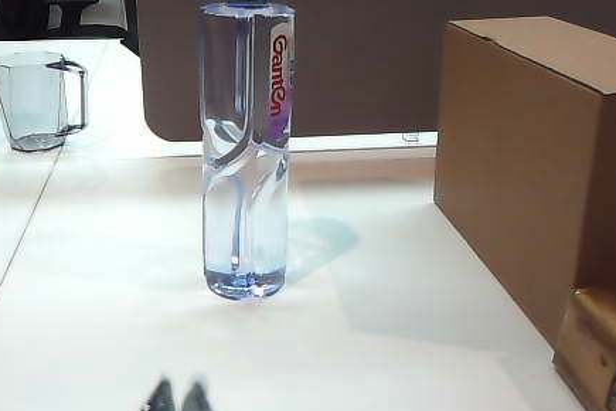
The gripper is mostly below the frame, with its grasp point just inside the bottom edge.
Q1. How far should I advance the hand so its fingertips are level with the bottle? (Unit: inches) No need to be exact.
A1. Close to 12in.

